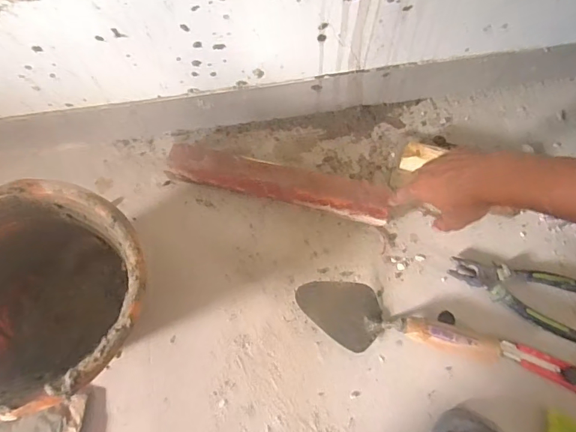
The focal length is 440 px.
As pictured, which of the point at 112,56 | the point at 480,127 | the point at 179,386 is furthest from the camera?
the point at 480,127

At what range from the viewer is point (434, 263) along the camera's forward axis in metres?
0.656

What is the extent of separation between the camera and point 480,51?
652mm

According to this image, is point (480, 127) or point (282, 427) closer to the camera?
point (282, 427)

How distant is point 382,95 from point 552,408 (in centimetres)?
50.7

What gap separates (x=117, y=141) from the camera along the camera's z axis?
0.748 meters

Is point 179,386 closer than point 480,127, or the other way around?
point 179,386

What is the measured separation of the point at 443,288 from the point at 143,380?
0.436 m

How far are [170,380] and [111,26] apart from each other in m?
0.463

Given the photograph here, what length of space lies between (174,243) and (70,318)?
16.8cm

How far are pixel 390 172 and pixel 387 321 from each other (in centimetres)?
23.1

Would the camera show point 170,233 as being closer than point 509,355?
No

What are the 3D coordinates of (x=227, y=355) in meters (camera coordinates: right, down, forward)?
(-0.083, 0.189, 0.629)

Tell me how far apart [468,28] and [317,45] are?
21.9 cm

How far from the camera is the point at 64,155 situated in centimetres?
76.3

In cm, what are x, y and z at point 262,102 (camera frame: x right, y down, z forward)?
(-4.0, -18.5, 69.9)

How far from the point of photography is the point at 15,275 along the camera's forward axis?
1.938ft

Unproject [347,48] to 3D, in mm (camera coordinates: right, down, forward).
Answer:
(85, -238, 605)

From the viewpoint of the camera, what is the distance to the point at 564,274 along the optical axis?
0.641 meters

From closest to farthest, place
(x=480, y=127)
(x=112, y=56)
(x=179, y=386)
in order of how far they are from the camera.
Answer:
(x=112, y=56)
(x=179, y=386)
(x=480, y=127)

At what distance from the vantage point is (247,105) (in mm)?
703

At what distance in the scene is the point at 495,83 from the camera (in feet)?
2.397

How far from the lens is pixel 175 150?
2.267 ft
